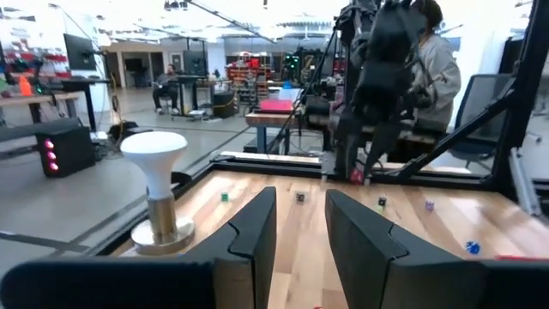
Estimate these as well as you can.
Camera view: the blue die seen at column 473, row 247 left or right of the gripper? right
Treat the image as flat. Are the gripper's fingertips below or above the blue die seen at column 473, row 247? above
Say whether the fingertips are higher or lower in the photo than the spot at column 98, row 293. higher
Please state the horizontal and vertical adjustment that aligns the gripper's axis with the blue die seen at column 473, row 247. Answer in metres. right by 0.291 and down by 0.219
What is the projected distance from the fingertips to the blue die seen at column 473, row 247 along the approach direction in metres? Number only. 0.252
